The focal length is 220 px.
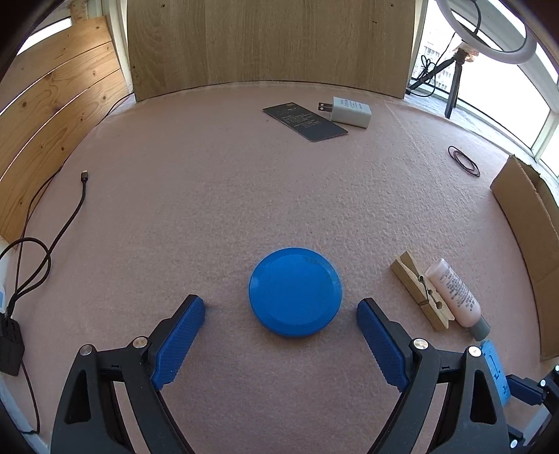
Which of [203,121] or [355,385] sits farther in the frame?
[203,121]

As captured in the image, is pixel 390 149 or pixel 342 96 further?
pixel 342 96

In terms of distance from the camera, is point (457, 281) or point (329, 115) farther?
point (329, 115)

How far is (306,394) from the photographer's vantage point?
0.091 m

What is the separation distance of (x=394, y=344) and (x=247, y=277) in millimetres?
88

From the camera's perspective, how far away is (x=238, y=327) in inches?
4.32

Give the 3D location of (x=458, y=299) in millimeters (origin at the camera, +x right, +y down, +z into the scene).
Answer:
(115, 40, 99)

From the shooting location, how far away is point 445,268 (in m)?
0.108

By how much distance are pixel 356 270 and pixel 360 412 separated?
8.8cm

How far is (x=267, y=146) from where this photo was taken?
0.194m

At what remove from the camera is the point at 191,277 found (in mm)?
125

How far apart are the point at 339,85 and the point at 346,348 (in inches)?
16.24

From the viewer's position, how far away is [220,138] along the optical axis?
0.666 feet

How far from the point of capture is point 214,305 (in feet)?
0.380

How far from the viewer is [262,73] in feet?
0.986

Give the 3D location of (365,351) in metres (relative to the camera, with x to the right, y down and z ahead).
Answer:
(0.048, 0.064, 0.102)

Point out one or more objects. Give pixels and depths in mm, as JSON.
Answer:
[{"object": "round blue lid", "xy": [294, 291], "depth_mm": 109}]

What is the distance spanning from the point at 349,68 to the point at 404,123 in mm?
156
